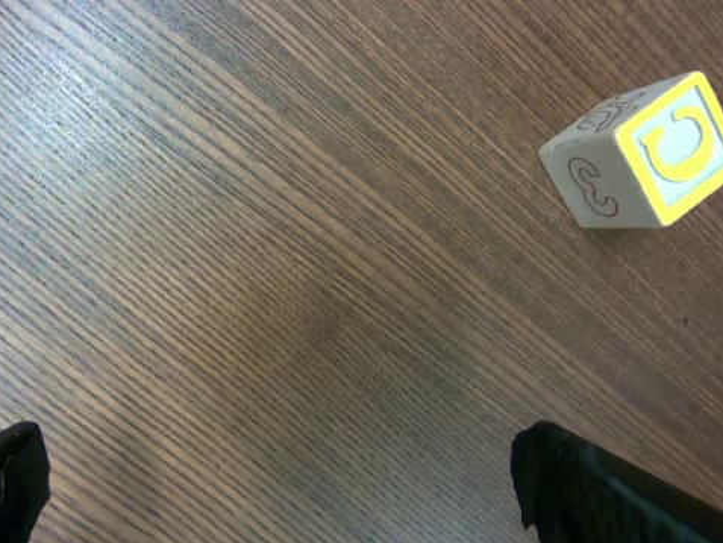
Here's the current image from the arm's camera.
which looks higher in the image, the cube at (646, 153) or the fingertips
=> the cube at (646, 153)
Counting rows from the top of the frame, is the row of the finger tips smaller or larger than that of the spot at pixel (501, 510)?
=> smaller
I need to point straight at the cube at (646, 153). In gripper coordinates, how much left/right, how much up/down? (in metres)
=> 0.092 metres right; 0.045 metres up
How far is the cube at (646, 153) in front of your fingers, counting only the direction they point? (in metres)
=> 0.055 metres
